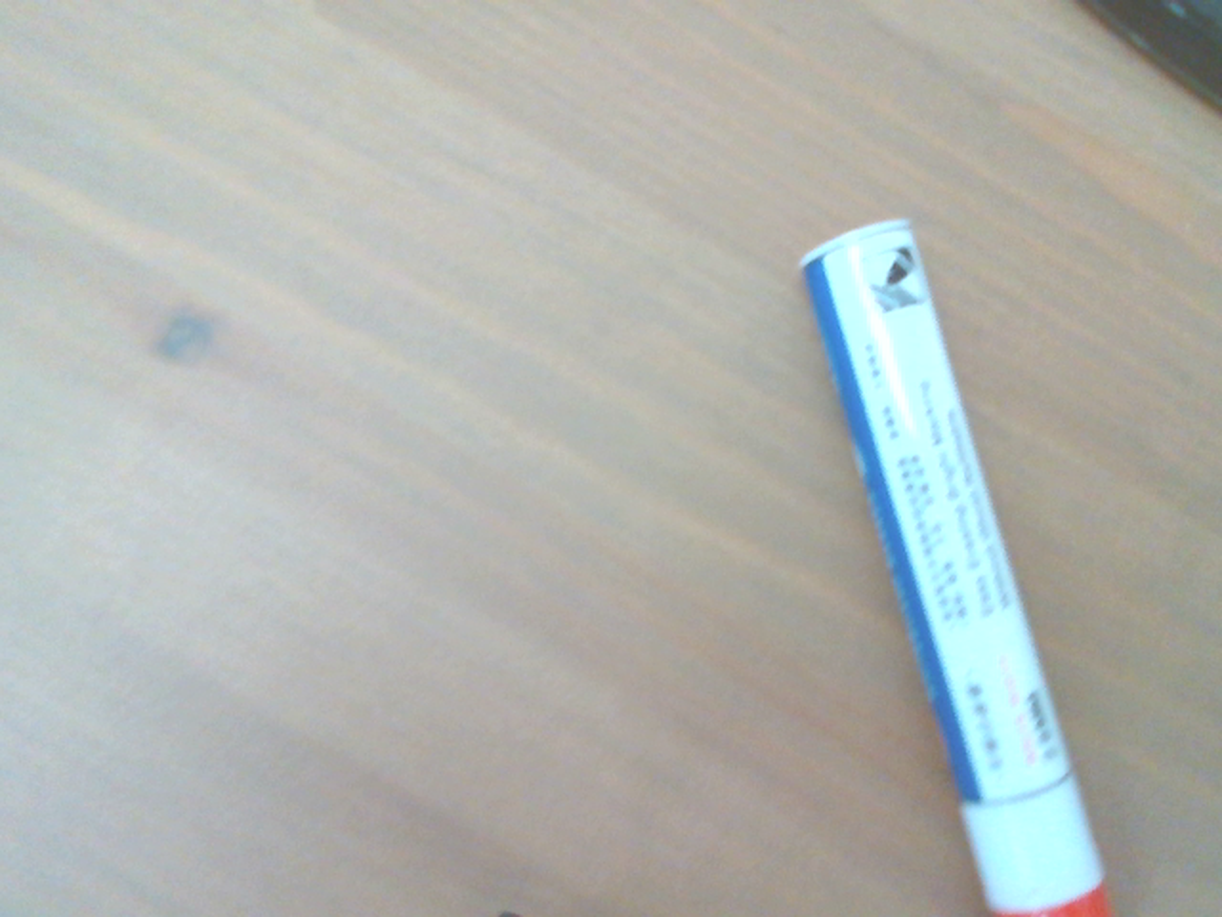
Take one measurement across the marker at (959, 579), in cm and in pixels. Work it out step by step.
Physical size ≈ 1.6 cm
Endpoints: (898, 597), (1008, 565)
Size in the image = √((1008 - 898)² + (597 - 565)²) = 115 px
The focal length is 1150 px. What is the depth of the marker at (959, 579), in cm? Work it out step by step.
Distance from the camera = focal length · physical size / size in the image = 1150 · 1.6 / 115 = 16.0 cm
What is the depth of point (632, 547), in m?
0.189
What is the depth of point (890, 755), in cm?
18.8
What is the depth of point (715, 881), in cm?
18.5
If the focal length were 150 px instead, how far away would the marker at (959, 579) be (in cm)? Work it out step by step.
Distance from the camera = focal length · physical size / size in the image = 150 · 1.6 / 115 = 2.1 cm
